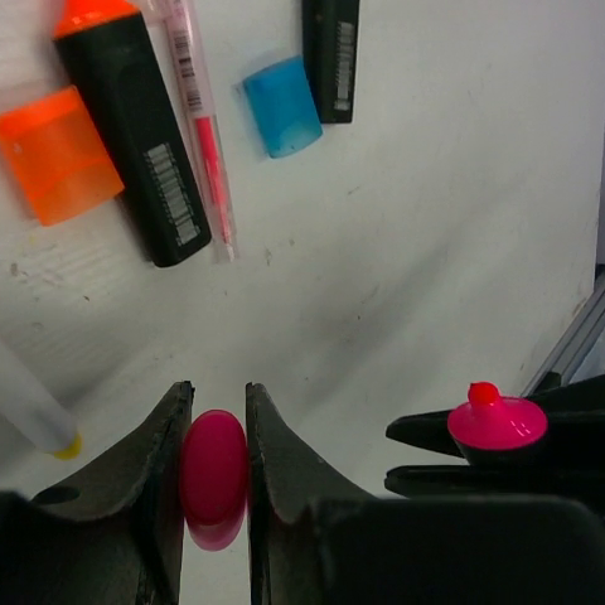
Operator: If the blue cap near (x=277, y=91) were perfectly sharp in this shot, would any blur on the pink cap near (x=213, y=478) come from it being in front of the focus or behind the focus?
Robot: in front of the focus
Operator: Suppose a sound pulse were emitted from the camera. Which would it hit sooner, the pink cap near (x=213, y=478) or the blue cap near (x=277, y=91)?
Robot: the pink cap
